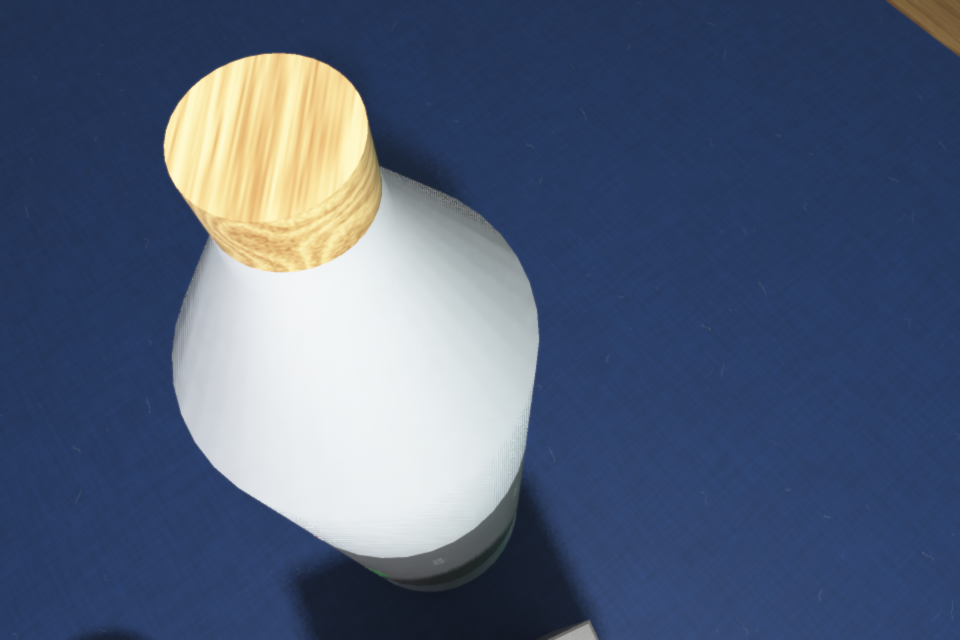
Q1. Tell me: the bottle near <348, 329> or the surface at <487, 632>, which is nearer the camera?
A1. the bottle near <348, 329>

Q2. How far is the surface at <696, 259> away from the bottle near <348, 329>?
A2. 35.0 cm

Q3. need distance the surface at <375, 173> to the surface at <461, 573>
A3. 25.0 cm

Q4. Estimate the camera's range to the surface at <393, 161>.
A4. 48.3 cm

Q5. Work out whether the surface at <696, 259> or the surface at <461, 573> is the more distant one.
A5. the surface at <696, 259>

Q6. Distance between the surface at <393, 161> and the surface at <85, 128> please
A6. 20.0 cm

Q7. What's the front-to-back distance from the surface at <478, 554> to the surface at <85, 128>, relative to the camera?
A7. 18.9 cm

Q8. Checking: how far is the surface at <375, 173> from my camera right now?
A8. 12.2 cm

